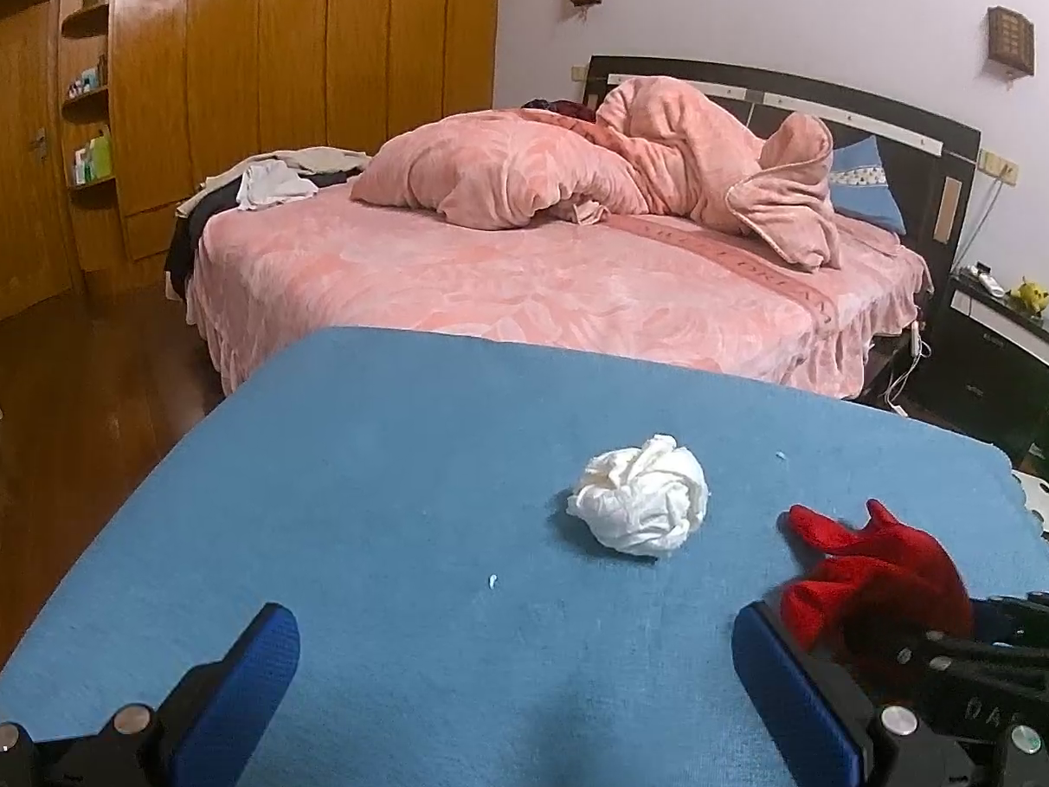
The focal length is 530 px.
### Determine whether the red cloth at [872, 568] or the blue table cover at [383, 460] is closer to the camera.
red cloth

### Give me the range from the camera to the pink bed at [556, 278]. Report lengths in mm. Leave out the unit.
643

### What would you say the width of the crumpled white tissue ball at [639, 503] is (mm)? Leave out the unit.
51

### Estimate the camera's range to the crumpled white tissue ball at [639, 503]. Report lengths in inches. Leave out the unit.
8

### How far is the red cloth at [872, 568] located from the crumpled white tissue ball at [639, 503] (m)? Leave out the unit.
0.10

